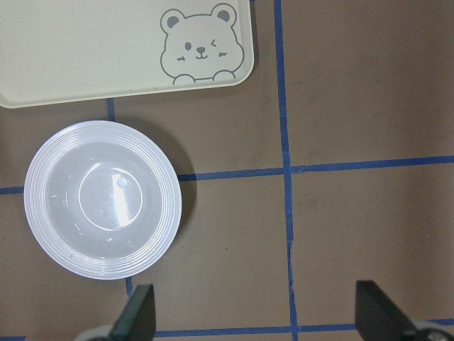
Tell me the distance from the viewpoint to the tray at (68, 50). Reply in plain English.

The z-distance from the camera to the tray at (68, 50) is 462 mm.

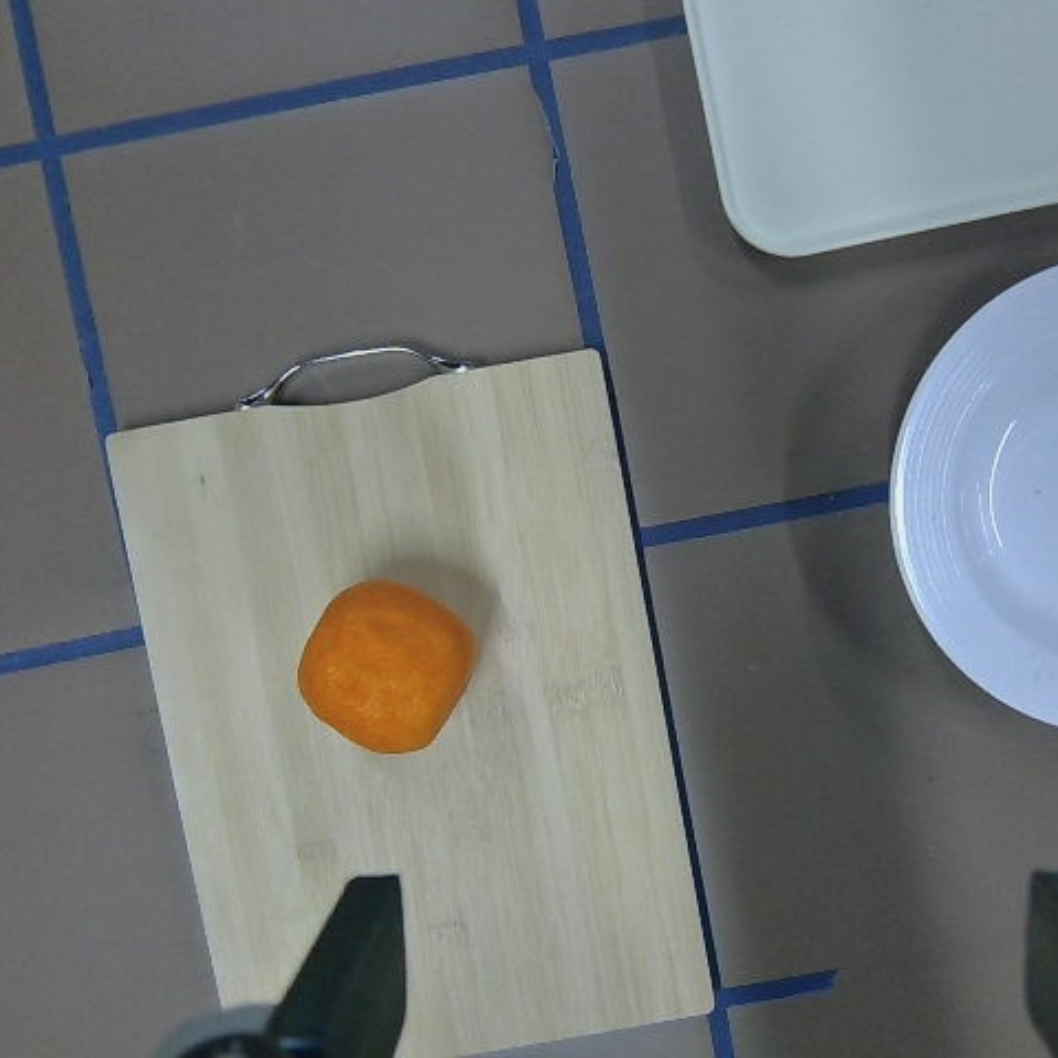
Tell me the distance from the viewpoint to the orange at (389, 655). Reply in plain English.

The z-distance from the camera to the orange at (389, 655) is 432 mm.

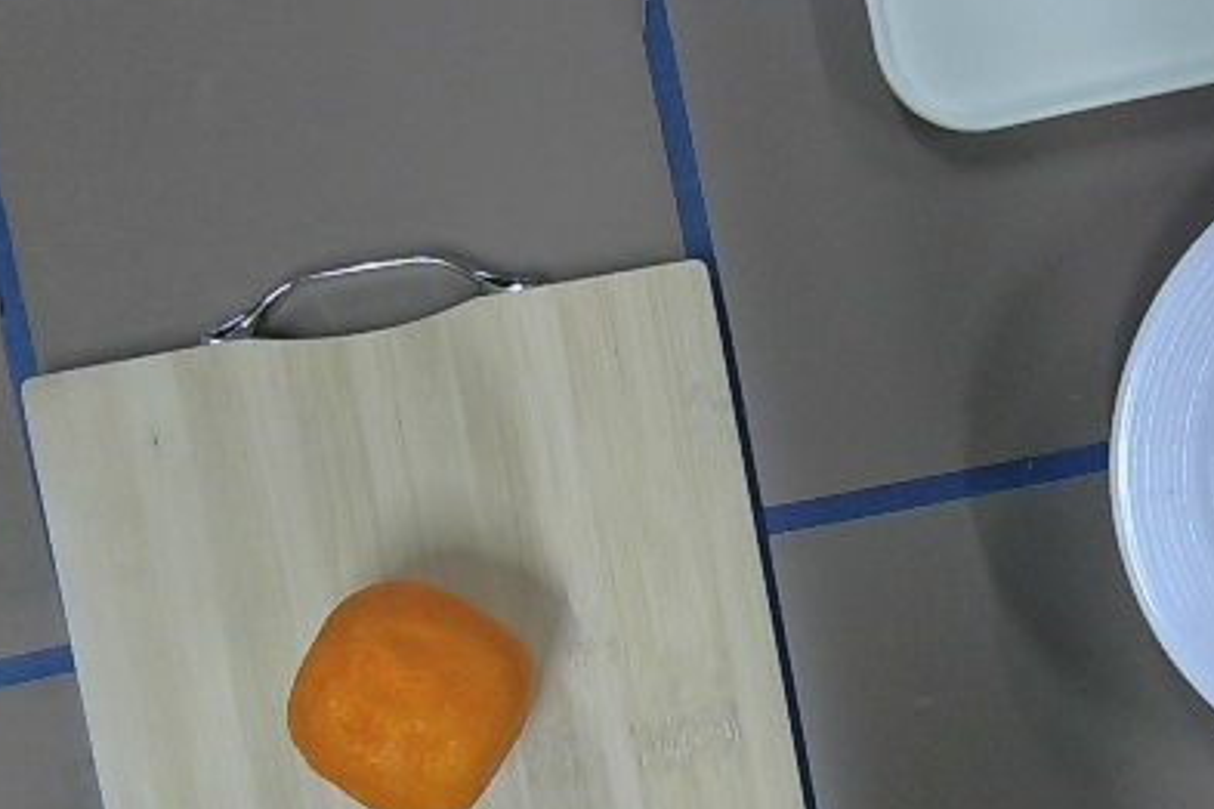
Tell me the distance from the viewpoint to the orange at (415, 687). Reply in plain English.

The z-distance from the camera to the orange at (415, 687) is 435 mm.

